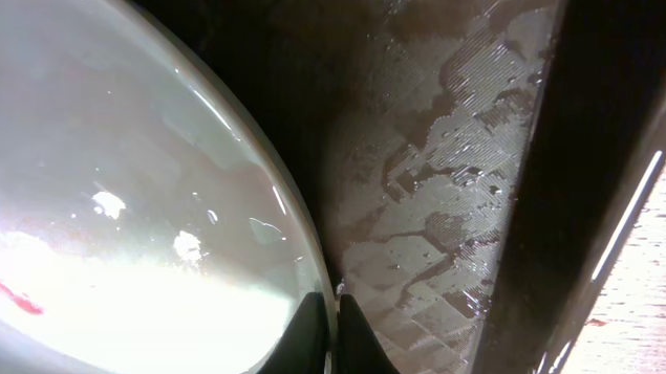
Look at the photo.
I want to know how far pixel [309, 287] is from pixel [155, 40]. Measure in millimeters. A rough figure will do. around 75 millimeters
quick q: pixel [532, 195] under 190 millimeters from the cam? yes
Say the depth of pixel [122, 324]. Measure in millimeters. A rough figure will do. around 126 millimeters
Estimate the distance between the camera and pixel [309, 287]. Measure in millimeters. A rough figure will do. around 101 millimeters
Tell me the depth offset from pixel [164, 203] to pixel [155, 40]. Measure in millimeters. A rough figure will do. around -25 millimeters
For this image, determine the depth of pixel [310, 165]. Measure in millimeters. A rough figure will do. around 82 millimeters
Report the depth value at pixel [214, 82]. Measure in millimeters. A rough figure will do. around 76 millimeters
